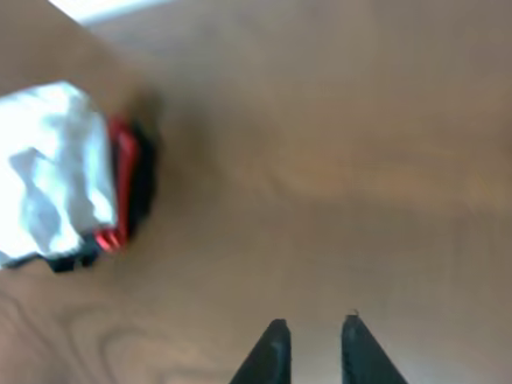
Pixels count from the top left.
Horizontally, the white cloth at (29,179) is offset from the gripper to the left.
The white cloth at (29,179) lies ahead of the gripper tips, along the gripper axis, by thirty-one centimetres.
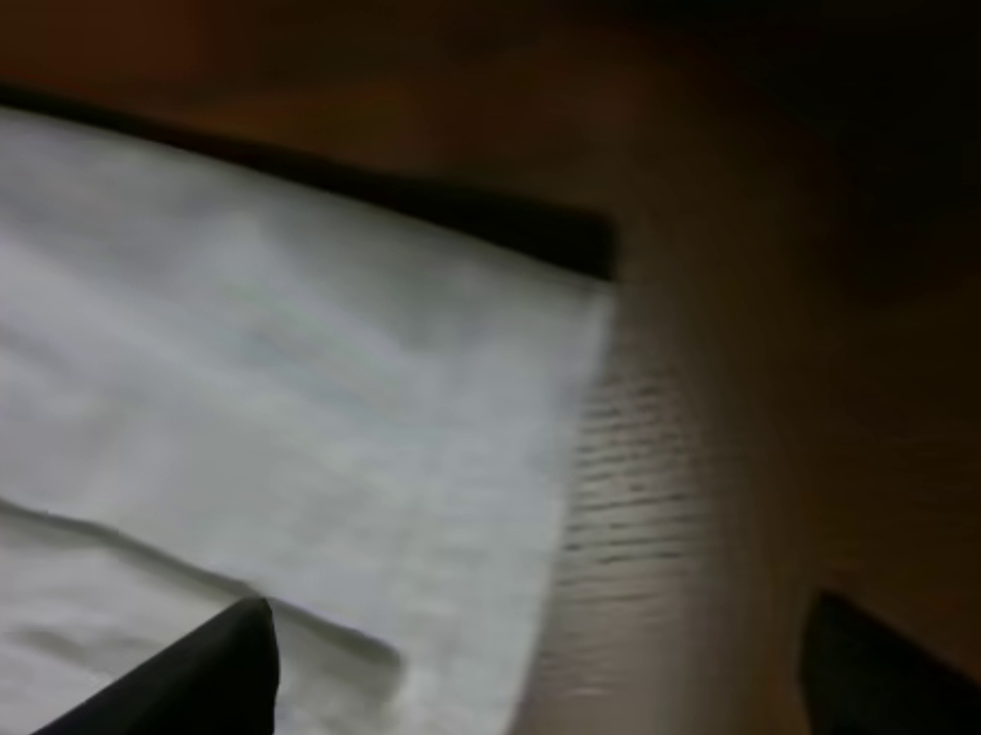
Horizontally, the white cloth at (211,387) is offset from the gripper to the left.
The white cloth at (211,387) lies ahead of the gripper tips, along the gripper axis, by seven centimetres.
